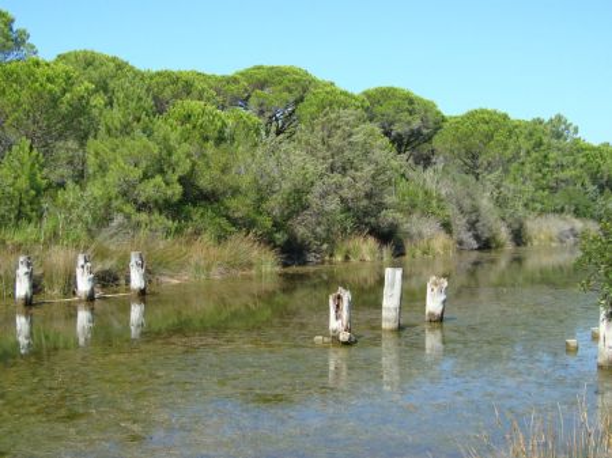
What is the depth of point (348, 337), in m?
14.078
